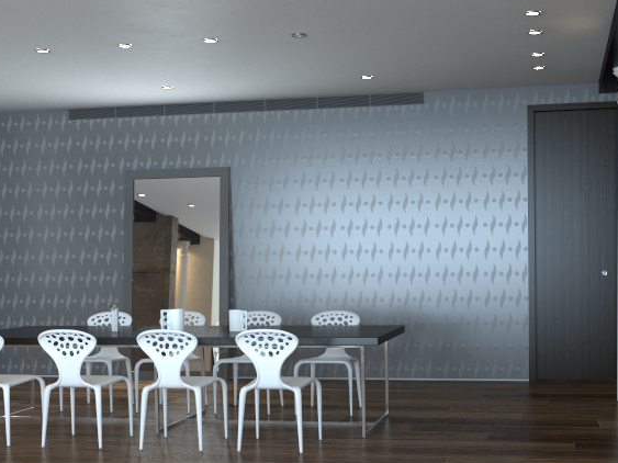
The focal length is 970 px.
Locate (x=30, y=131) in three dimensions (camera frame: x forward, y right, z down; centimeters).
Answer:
(1125, -312, -111)

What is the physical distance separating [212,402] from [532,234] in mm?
3638

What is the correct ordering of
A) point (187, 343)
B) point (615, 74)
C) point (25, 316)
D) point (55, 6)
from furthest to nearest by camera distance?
1. point (25, 316)
2. point (615, 74)
3. point (187, 343)
4. point (55, 6)

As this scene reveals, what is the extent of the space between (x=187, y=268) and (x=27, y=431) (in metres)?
3.42

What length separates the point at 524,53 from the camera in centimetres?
825

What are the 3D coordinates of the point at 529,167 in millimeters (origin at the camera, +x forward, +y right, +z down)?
(9829, 2240, -653)

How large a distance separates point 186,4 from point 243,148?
13.1ft

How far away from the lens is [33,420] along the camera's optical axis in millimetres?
8039

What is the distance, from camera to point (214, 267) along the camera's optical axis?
34.6ft

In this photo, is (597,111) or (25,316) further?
(25,316)

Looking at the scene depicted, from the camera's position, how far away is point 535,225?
9.90 m

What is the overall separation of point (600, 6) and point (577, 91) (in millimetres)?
3112

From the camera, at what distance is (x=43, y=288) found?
36.7ft

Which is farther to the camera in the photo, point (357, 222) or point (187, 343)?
point (357, 222)

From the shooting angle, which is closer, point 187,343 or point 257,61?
point 187,343

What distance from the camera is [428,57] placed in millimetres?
8417

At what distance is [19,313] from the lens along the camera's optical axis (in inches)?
443

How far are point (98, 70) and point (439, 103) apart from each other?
3422 millimetres

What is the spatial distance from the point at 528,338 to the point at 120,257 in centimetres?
455

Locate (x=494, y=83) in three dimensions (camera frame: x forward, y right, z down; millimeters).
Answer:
(9702, 1846, -1466)

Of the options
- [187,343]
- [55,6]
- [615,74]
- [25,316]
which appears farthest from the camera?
[25,316]

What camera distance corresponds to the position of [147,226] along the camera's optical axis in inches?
425

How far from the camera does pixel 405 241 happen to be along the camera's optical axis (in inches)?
399
